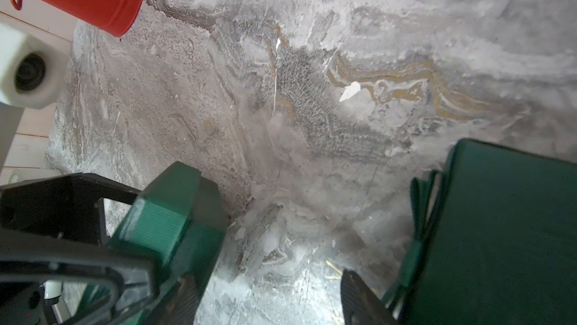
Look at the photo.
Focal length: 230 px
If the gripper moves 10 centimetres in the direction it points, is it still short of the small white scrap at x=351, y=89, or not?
no
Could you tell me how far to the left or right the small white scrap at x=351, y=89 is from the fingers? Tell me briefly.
It's 4.4 centimetres to the right.
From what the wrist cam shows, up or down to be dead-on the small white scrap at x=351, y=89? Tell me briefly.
Up, as the camera sees it.
